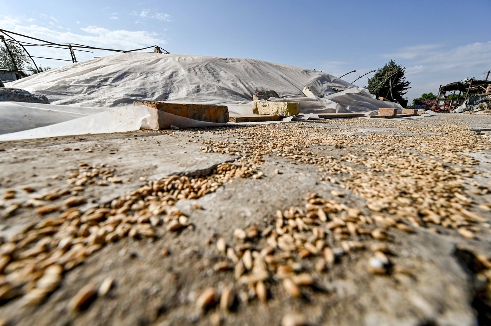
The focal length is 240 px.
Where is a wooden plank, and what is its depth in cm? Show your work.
Pixel: (338, 115)
Endpoints: (300, 115), (364, 115)
Size in the image = 364 − 300 = 64 px
True size ≈ 45.0 cm
Distance from the camera = focal length × true size ÷ size in the image = 240 × 45.0 ÷ 64 = 168.8 cm
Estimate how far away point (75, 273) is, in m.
0.403
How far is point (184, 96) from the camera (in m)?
1.636
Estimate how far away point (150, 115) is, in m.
0.901
